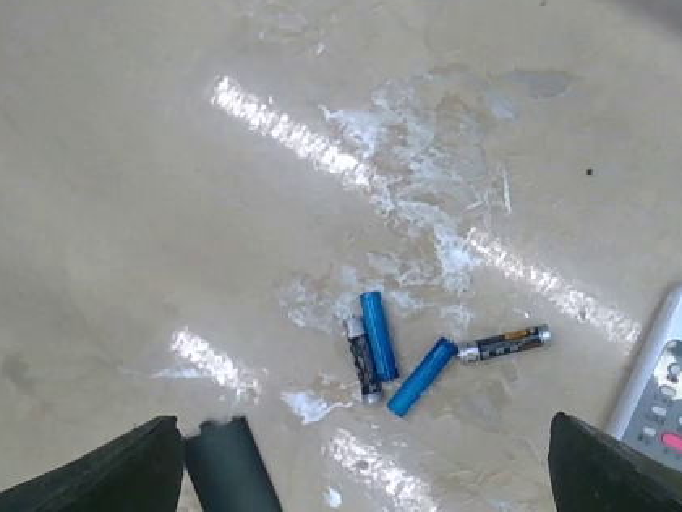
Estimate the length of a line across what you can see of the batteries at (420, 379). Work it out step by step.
Real size: about 4.3 cm
Edges: (392, 413), (452, 342)
Size in pixels = sqrt((452 - 392)^2 + (413 - 342)^2) = 93 px
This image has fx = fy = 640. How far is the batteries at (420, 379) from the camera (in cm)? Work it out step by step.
Distance from the camera = focal length * real size / size in pixels = 640 * 4.3 / 93 = 29.6 cm
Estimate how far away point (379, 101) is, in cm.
30.4
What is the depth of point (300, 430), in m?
0.318
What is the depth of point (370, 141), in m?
0.305
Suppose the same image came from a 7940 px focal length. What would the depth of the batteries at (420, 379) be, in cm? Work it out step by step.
Distance from the camera = focal length * real size / size in pixels = 7940 * 4.3 / 93 = 367.1 cm
